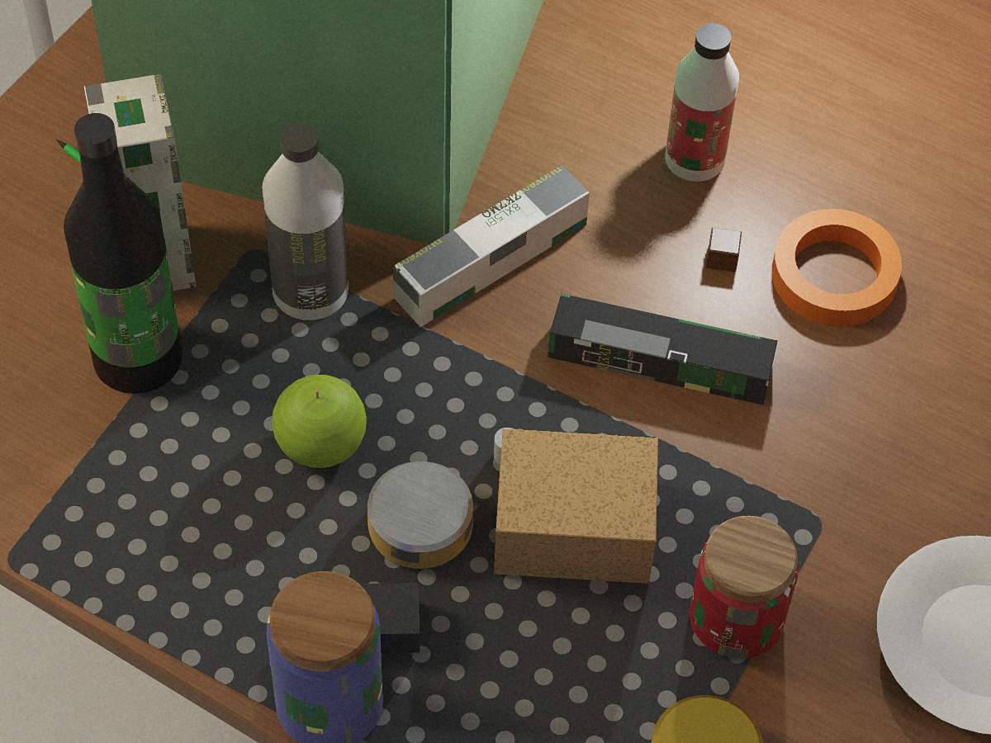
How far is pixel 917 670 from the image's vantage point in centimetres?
177.7

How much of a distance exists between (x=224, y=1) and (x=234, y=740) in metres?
1.057

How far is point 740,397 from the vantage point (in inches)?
75.75

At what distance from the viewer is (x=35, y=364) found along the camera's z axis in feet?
6.336

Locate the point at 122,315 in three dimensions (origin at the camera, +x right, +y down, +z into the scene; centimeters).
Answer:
(-29.9, -4.5, 182.2)

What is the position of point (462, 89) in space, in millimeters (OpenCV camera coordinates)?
(-28, -235, 1889)

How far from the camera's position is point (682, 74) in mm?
1970

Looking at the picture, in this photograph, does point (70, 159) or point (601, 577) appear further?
point (70, 159)

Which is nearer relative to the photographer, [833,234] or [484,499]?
[484,499]

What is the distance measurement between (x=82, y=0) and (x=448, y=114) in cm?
149.7

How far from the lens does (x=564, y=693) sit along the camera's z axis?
177.0cm

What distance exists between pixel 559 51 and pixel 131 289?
54.6 cm

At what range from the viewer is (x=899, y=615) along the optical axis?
180.3cm

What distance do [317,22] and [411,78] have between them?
0.289 ft

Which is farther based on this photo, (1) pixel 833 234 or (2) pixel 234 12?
(1) pixel 833 234

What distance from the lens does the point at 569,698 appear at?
69.61 inches

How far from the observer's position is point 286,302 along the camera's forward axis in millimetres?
1950
